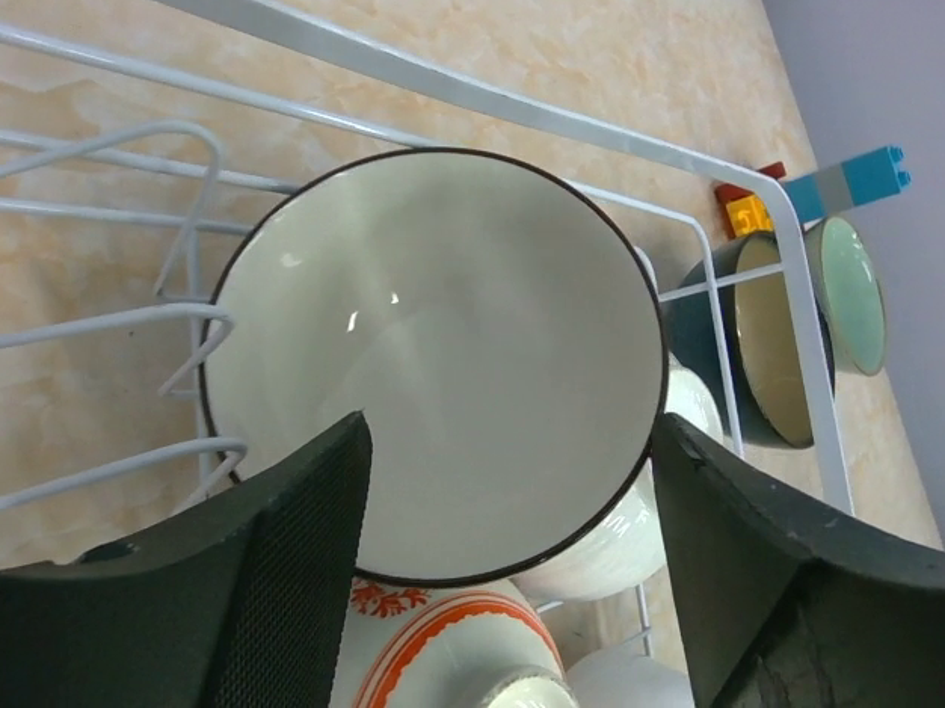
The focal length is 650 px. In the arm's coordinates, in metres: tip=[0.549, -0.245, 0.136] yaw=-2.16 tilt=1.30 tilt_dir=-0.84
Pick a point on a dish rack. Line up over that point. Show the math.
Dish rack: pixel (467, 92)
Going straight down, the gripper lands at: (304, 479)
Error right in the picture: about -0.021 m (measured parallel to the ground, though from here the point appears right of the landing spot)
Error up in the picture: about 0.078 m
Picture right, in the arm's axes = (cos(yaw), sin(yaw)) = (cos(-2.16), sin(-2.16)) = (-0.556, -0.831)
Picture up, in the arm's axes = (-sin(yaw), cos(yaw)) = (0.831, -0.556)
Move = error right * picture right + error up * picture up = -0.021 * (-0.556, -0.831) + 0.078 * (0.831, -0.556) = (0.076, -0.026) m
Goal = tip + move = (0.549, -0.245) + (0.076, -0.026) = (0.625, -0.271) m
Length of the move = sqrt(0.076^2 + (-0.026)^2) = 0.080 m
Lined up to begin with (within 0.02 m)? 0.080 >= 0.02, so no
